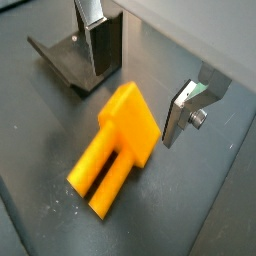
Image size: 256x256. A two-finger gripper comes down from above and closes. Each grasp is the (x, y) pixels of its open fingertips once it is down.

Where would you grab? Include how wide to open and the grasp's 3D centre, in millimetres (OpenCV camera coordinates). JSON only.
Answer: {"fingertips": [[95, 101], [154, 153]], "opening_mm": 87, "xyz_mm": [-3, -2, 183]}

